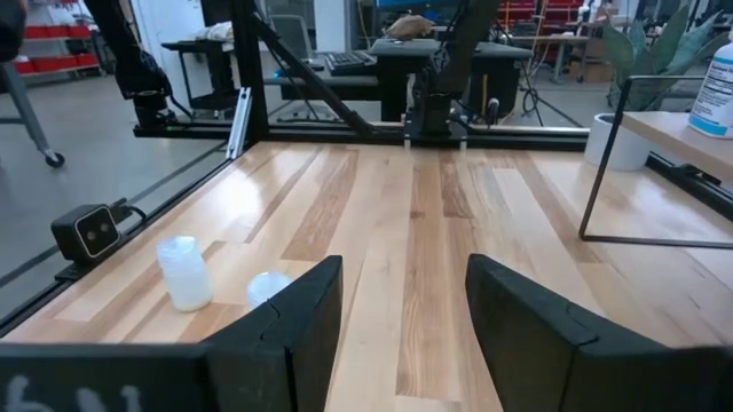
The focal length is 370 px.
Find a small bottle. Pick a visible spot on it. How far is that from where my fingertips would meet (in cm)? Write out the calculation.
Where the fingertips would meet: at (406, 275), depth ≈ 10.9 cm
Small bottle: at (181, 263), depth ≈ 30.5 cm
Ahead = object depth - fingertip depth = 30.5 - 10.9 = 19.6 cm
Right of the fingertips ≈ -16.6 cm
Down from the fingertips ≈ 2.4 cm
Distance = √(ahead² + right² + down²) = √(19.6² + (-16.6)² + 2.4²) = 25.8 cm
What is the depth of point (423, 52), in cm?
116.4
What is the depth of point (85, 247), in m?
0.371
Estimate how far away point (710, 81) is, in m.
0.289
